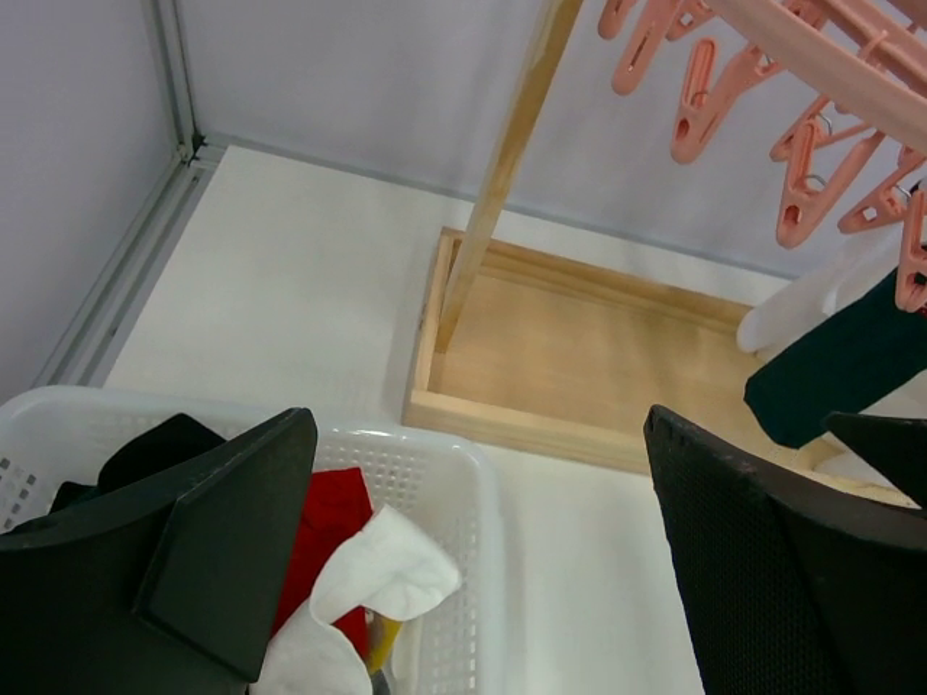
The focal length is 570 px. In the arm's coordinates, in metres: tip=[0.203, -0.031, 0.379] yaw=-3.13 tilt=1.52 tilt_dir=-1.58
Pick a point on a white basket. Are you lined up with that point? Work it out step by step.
White basket: at (60, 430)
Spot straight below the gripper: (361, 639)
Error right in the image ~ -0.230 m
Error up in the image ~ 0.116 m
Image right, in the arm's axes = (cos(yaw), sin(yaw)) = (cos(-3.13), sin(-3.13)) = (-1.000, -0.012)
Image up, in the arm's axes = (-sin(yaw), cos(yaw)) = (0.012, -1.000)
Move = error right * image right + error up * image up = -0.230 * (-1.000, -0.012) + 0.116 * (0.012, -1.000) = (0.231, -0.113) m
Goal = tip + move = (0.203, -0.031) + (0.231, -0.113) = (0.434, -0.144) m
Distance to move = sqrt(0.231**2 + (-0.113)**2) = 0.257 m
Lined up (within 0.02 m)? 0.257 >= 0.02, so no
